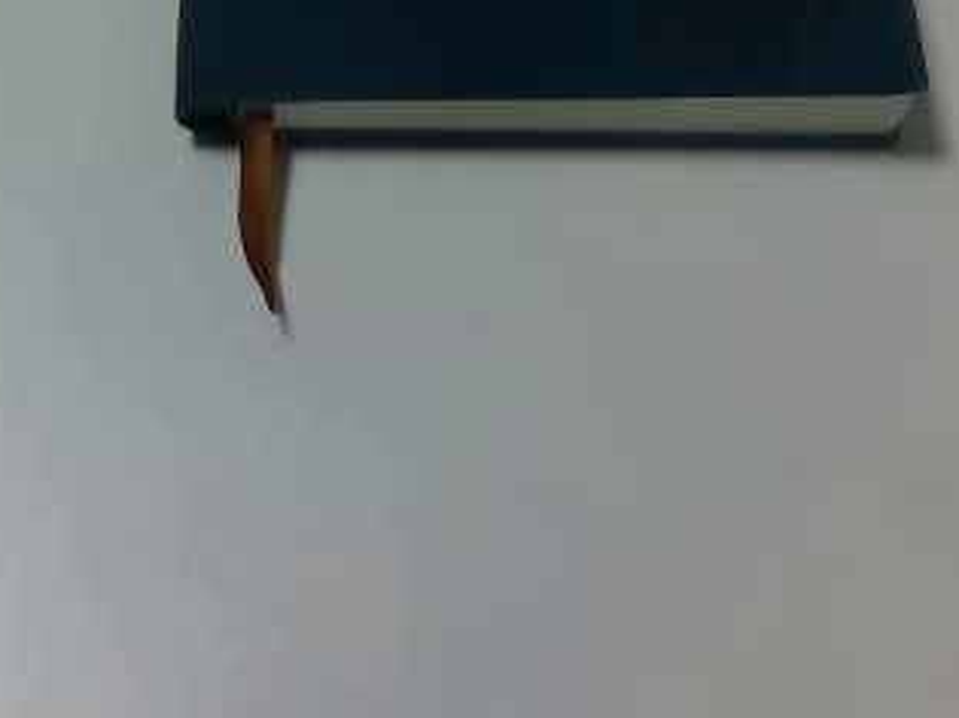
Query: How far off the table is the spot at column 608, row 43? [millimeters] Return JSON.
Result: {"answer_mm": 18}
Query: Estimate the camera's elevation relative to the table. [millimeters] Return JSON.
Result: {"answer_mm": 348}
